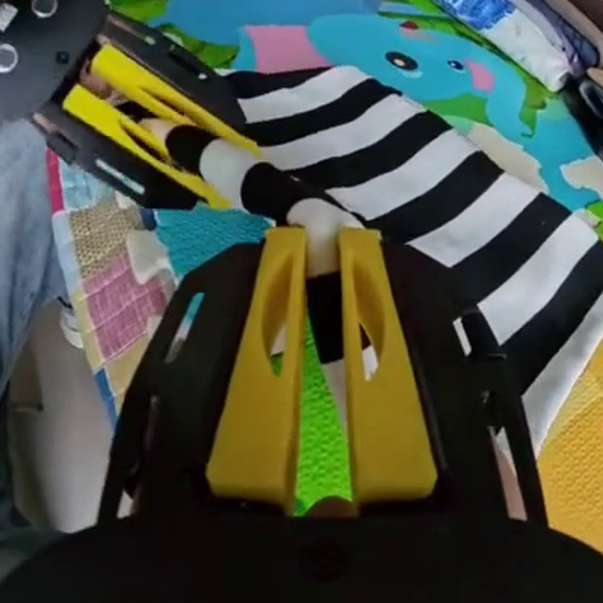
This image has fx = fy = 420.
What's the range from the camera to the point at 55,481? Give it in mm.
812 millimeters
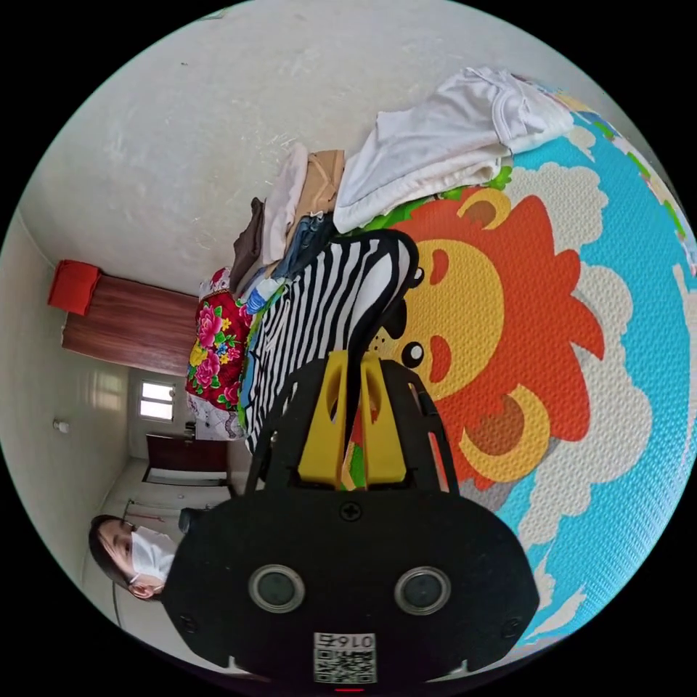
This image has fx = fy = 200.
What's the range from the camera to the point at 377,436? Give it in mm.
71 millimeters
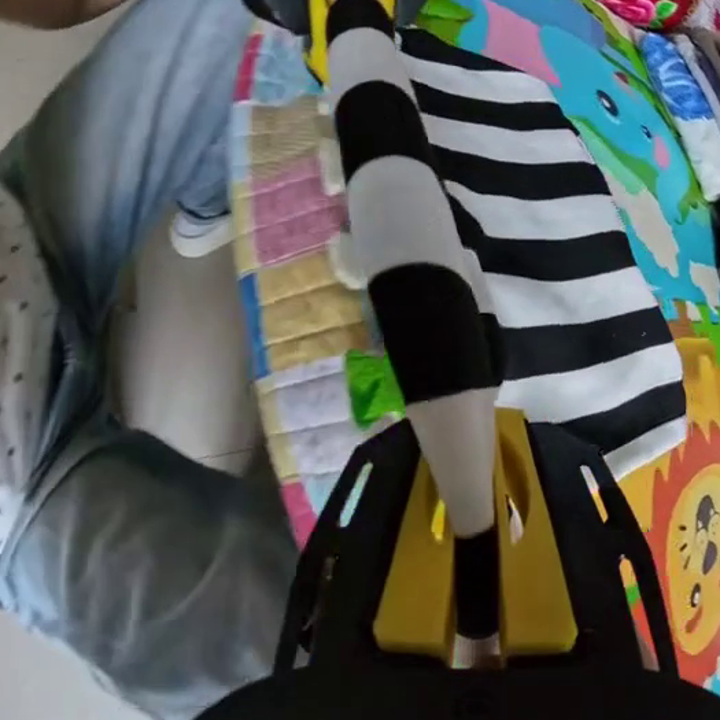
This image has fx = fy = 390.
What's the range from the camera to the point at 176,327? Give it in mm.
864 millimeters
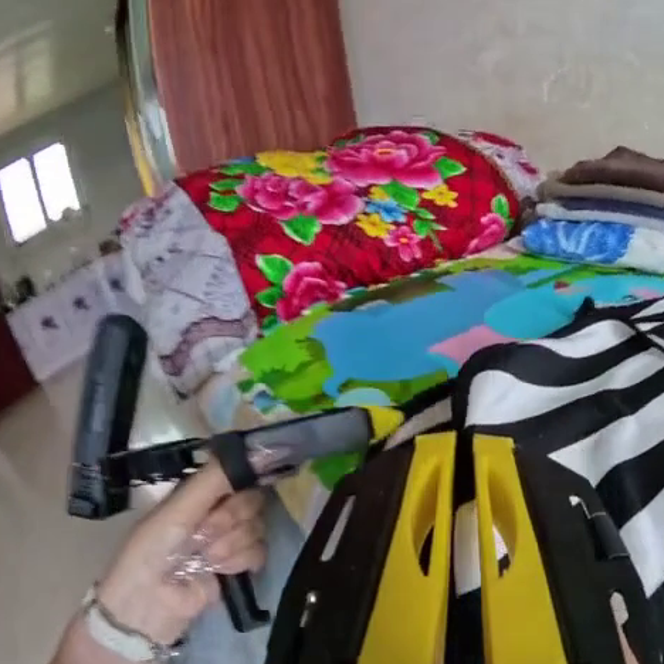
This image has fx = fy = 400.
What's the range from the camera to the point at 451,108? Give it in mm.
1297 millimeters
